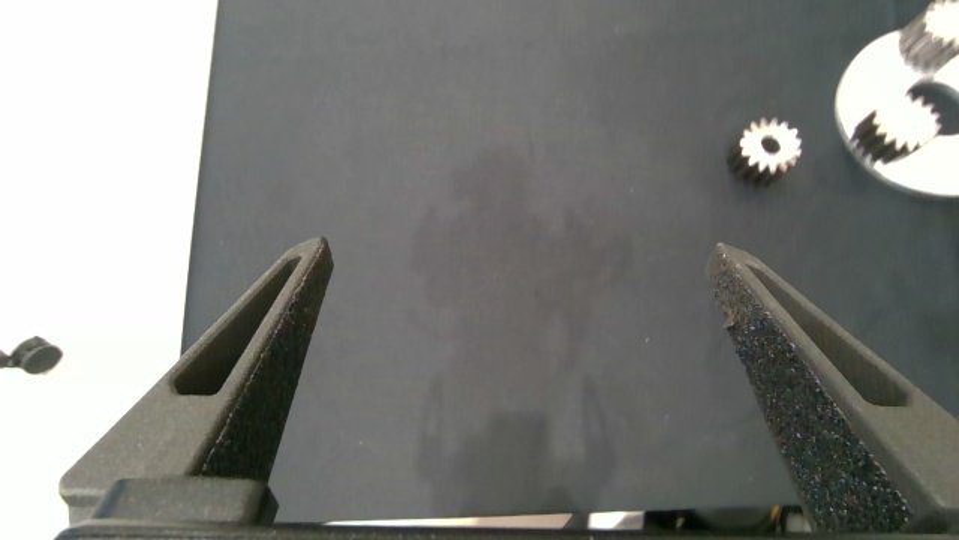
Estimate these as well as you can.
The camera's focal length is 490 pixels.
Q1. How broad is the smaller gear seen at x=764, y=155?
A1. 1.6 in

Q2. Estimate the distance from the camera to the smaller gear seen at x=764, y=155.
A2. 13.9 in

